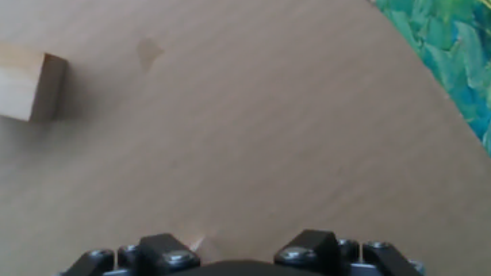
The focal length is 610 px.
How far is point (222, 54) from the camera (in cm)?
29.2
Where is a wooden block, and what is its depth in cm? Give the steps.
Position in the image: (14, 75)
Opposite edges: (5, 115), (22, 48)
Span in pixels = √((22 − 5)² + (115 − 48)²) = 69 px
True span ≈ 2.9 cm
Depth = focal length × true span ÷ span in pixels = 610 × 2.9 ÷ 69 = 25.6 cm
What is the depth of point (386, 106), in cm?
29.1
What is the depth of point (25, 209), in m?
0.287
